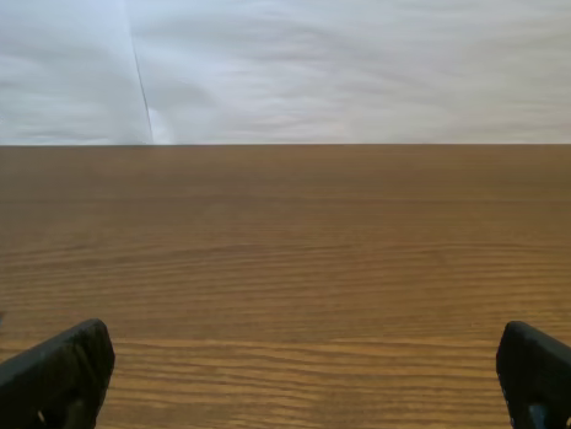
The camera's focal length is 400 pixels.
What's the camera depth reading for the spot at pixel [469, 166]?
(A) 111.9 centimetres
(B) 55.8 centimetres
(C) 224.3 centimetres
(B) 55.8 centimetres
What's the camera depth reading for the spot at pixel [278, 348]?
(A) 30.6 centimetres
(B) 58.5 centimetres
(A) 30.6 centimetres
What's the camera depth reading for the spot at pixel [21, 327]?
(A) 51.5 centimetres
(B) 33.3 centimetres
(B) 33.3 centimetres
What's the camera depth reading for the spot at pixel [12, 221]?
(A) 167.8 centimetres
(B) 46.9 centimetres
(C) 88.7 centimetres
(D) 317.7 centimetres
(B) 46.9 centimetres
